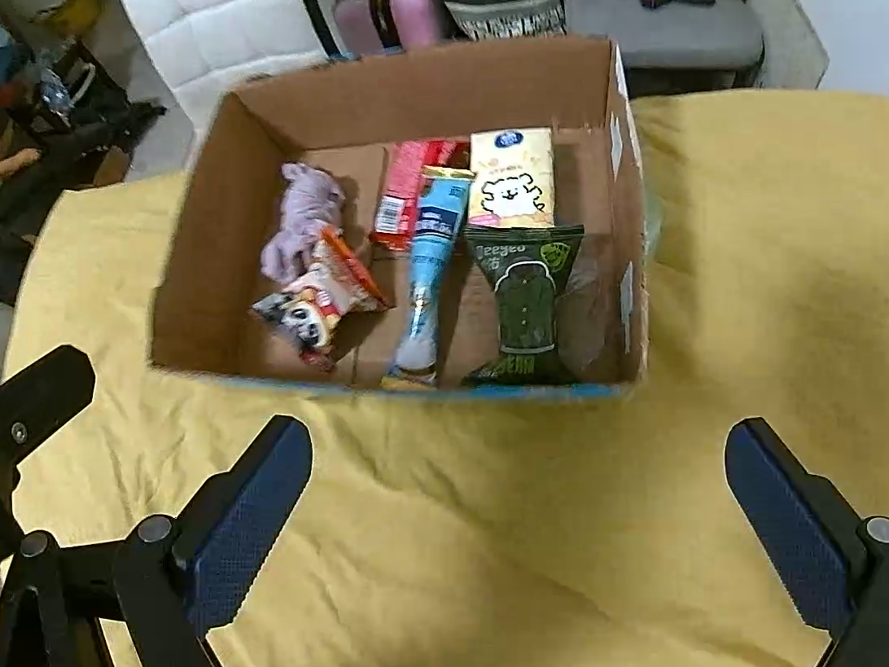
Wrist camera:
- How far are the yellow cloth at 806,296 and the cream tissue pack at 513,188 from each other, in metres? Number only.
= 0.243
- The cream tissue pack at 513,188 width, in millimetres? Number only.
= 59
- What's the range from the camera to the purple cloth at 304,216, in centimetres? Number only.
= 38.2
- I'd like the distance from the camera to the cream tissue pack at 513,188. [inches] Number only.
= 14.3
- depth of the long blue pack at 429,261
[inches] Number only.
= 14.3
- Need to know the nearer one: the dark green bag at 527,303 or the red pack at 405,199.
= dark green bag
